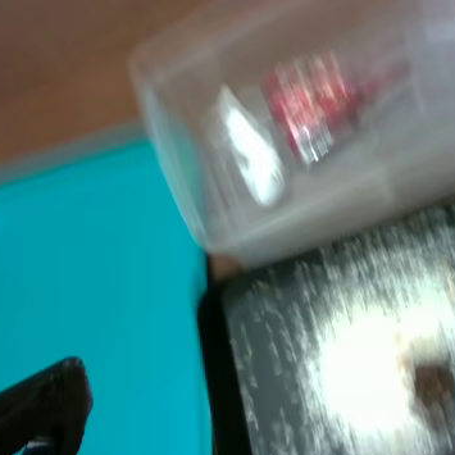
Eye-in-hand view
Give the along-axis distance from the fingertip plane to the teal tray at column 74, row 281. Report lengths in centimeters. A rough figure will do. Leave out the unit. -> 29
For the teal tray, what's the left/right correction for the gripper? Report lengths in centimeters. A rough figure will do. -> 22 left
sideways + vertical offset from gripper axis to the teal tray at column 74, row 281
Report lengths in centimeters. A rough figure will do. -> 22 left, then 15 down
